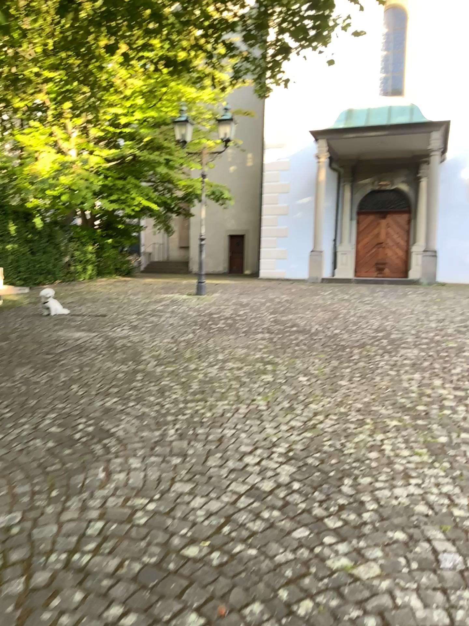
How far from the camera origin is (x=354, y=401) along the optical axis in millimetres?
3666

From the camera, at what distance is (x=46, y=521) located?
7.27 ft

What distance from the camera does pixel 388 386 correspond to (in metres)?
3.98

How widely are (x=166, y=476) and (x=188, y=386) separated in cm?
153

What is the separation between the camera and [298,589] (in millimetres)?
1754

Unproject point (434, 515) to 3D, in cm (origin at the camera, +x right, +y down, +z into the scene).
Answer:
(84, 88, 216)

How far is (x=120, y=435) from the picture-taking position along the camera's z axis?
10.2 ft

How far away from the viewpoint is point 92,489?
2.46 meters

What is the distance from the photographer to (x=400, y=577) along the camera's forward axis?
1.80 m

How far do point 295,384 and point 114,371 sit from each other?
5.36 feet

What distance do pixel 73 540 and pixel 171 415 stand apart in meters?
1.38

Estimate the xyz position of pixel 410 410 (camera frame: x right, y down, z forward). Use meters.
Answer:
(1.17, 0.69, 3.42)

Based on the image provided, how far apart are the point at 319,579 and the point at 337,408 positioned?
1.78 metres

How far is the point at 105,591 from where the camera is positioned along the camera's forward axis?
70.8 inches

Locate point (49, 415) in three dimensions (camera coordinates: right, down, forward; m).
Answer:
(-1.24, 0.74, 3.49)

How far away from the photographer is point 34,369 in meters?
4.79
